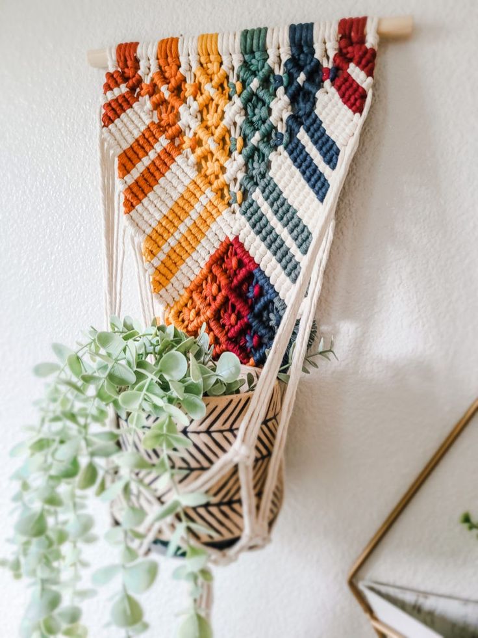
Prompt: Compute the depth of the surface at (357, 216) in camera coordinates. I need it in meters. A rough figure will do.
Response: 0.71

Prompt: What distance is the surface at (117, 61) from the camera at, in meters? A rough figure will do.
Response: 0.74

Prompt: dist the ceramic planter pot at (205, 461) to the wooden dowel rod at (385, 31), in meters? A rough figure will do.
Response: 0.42

